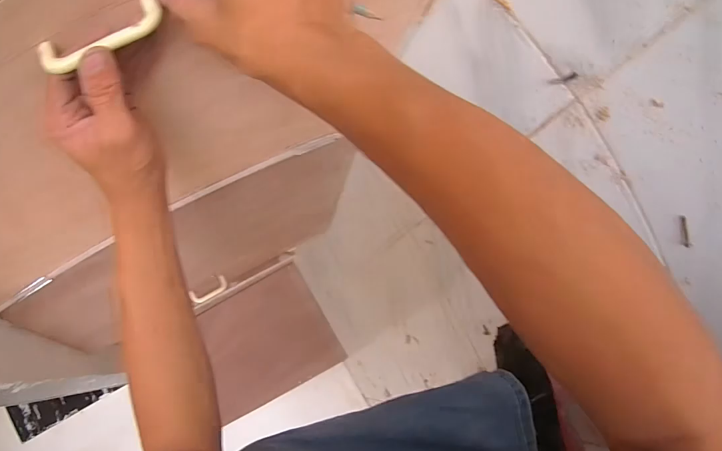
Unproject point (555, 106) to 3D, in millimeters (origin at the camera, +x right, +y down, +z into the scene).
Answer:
(184, -119, 349)

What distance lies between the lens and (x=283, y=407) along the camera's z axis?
1348 millimetres

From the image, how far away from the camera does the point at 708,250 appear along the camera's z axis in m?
0.255

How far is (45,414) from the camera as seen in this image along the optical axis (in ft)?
3.896

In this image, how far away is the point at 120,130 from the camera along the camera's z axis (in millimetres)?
224

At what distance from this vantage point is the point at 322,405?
140.5 centimetres

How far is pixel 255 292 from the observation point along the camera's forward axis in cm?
135.8

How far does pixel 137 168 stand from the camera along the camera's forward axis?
246 millimetres

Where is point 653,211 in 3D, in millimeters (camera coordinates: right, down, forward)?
(257, -24, 295)

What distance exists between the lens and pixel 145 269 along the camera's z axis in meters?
0.282

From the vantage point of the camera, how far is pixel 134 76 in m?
0.265

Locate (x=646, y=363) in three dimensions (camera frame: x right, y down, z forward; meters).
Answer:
(0.109, 0.046, 0.121)
